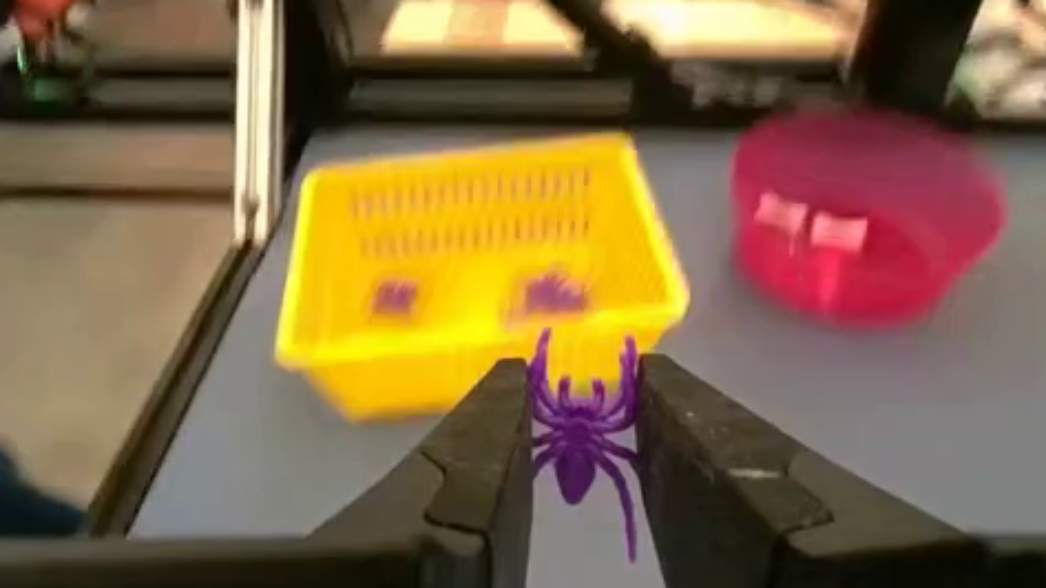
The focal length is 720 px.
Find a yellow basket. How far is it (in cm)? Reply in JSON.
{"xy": [436, 231], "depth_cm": 35.8}
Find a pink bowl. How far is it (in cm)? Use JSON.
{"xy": [870, 204], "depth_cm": 37.9}
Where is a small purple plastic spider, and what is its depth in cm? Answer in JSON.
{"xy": [584, 423], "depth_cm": 10.1}
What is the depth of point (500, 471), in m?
0.07
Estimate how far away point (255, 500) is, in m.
0.28
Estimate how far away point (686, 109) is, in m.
0.43
